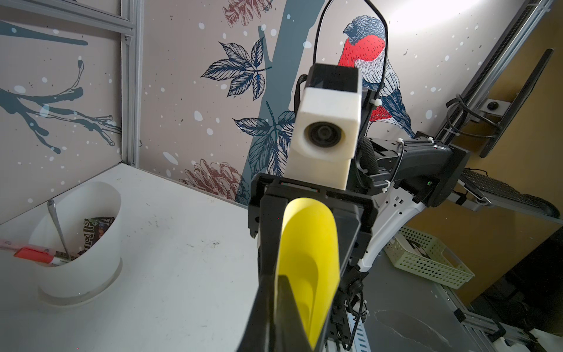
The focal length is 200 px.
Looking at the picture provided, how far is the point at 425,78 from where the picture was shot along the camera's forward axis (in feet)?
1.972

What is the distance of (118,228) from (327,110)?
428 mm

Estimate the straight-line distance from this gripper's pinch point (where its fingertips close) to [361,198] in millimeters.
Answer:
99

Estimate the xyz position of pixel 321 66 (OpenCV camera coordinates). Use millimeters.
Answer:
(25, -56, 112)

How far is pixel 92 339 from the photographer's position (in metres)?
0.326

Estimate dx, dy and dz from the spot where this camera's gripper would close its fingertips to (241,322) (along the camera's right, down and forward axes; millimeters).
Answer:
(-77, 251, 325)

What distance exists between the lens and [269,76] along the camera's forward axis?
2.057ft

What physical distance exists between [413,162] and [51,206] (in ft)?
1.985

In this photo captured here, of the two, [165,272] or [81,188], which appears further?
[165,272]

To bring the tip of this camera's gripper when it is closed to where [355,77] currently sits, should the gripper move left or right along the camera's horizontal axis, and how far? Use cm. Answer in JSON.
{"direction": "right", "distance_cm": 4.2}

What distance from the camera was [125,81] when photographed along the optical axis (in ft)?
2.098

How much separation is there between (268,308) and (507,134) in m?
1.029

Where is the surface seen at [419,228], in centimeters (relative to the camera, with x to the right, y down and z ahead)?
(64.6, 24.2, 89.9)

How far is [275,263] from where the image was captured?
0.109 meters

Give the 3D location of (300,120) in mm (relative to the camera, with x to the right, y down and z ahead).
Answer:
(13, -27, 111)

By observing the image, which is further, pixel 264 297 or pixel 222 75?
pixel 222 75

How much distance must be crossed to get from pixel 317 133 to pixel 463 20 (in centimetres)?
73.7

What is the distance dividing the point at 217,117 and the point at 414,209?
2.048 ft

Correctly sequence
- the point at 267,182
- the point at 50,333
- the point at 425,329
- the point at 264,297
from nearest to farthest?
1. the point at 264,297
2. the point at 267,182
3. the point at 50,333
4. the point at 425,329

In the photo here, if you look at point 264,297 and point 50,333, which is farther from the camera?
point 50,333

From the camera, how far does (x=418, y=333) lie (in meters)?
0.545

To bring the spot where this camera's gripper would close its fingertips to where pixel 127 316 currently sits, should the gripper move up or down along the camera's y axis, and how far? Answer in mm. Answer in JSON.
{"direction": "down", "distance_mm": 200}

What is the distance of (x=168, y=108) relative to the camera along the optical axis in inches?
27.19

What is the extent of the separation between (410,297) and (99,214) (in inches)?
34.80

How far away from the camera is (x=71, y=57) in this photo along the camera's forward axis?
1.633 ft

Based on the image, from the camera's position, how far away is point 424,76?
0.599m

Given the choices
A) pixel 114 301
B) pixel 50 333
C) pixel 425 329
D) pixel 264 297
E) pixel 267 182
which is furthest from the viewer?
pixel 425 329
